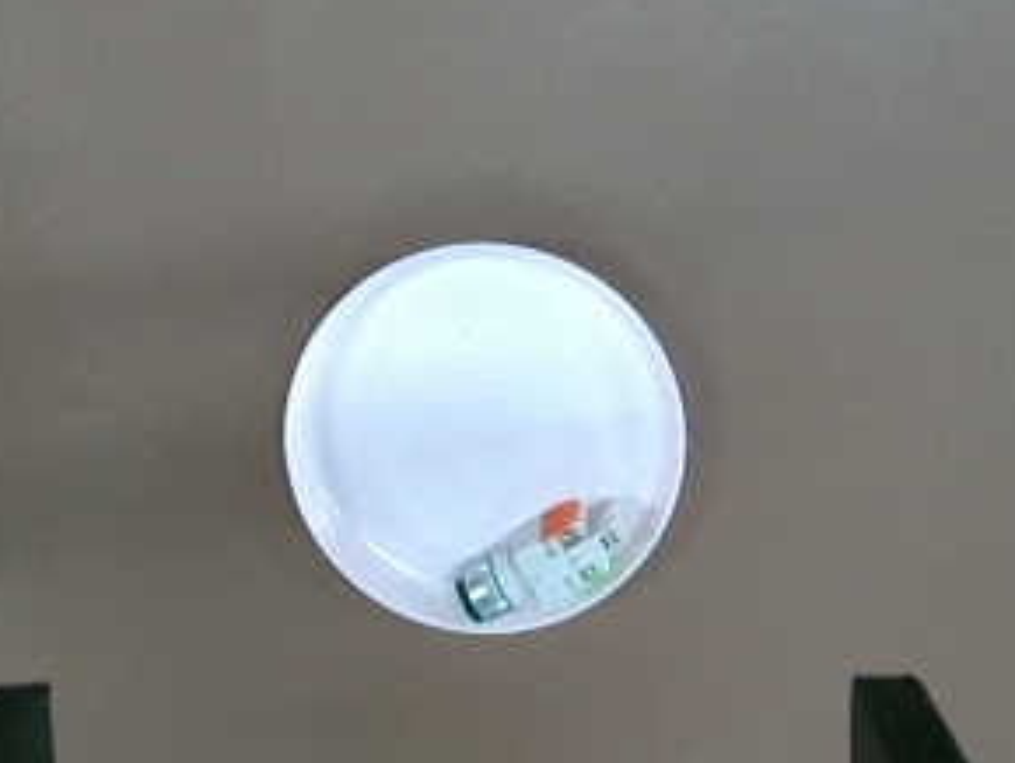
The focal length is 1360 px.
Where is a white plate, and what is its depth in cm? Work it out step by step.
Location: (484, 383)
Edges: (285, 439), (684, 439)
Size in pixels = 684 - 285 = 399 px
Actual size ≈ 18.6 cm
Depth = focal length · actual size / size in pixels = 1360 · 18.6 / 399 = 63.4 cm
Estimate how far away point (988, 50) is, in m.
0.614
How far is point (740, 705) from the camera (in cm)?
65.2
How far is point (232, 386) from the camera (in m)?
0.644
